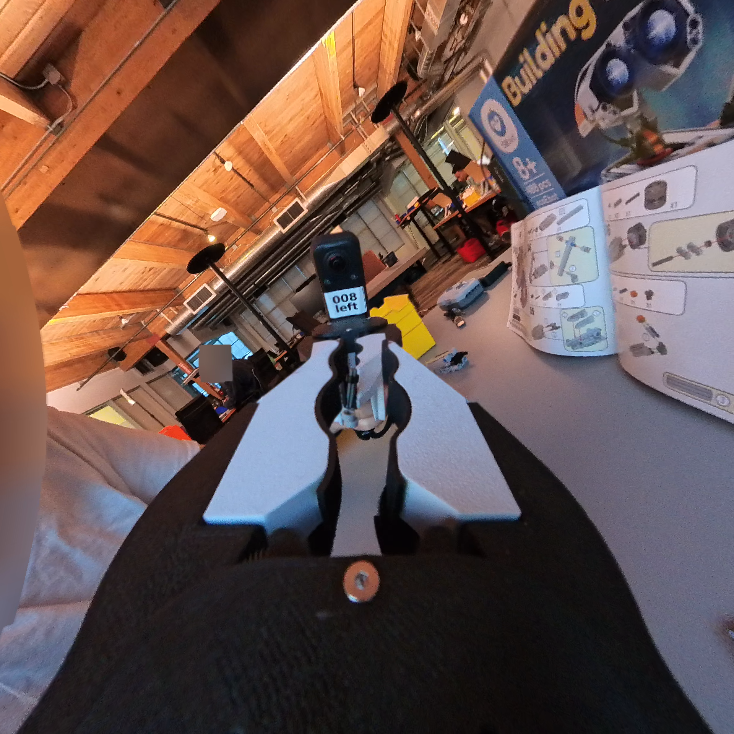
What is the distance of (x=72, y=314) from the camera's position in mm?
4294

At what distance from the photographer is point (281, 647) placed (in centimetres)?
4.3

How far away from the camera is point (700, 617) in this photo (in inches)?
4.48

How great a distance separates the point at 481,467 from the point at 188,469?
0.230ft

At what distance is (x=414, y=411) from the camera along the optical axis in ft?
0.298

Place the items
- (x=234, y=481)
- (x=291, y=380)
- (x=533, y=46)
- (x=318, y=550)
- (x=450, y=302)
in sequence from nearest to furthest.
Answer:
1. (x=234, y=481)
2. (x=291, y=380)
3. (x=533, y=46)
4. (x=318, y=550)
5. (x=450, y=302)

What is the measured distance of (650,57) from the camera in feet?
0.444

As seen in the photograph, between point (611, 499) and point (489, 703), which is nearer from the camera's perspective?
point (489, 703)

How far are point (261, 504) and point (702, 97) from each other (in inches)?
8.90

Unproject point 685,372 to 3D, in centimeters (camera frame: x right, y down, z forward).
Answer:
(17.3, 0.3, 16.8)

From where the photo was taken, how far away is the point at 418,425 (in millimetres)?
86

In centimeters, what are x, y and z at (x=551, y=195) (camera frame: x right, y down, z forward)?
(15.7, -14.6, 26.1)

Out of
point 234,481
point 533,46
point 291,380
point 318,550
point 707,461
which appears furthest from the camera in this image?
point 318,550

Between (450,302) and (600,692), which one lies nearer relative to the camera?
(600,692)

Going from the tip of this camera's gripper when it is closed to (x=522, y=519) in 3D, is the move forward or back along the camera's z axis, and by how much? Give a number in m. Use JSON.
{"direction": "back", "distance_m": 0.090}

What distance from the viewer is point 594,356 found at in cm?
25.7

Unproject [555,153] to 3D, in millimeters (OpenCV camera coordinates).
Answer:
(137, -156, 224)

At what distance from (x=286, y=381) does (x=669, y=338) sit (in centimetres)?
20.9

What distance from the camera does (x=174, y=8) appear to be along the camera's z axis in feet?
7.175

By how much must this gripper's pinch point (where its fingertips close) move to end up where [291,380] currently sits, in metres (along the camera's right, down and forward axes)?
(-0.024, 0.018, -0.049)

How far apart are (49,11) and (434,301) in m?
3.790

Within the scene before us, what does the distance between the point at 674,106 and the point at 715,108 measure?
17 mm

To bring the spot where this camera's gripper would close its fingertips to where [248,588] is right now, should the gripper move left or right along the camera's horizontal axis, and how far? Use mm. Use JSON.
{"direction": "left", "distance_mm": 17}

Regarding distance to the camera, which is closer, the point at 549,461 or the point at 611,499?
the point at 611,499

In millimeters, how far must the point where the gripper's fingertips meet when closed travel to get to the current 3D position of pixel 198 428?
2696

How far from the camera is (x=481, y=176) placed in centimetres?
314.5

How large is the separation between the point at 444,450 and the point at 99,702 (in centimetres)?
7.0
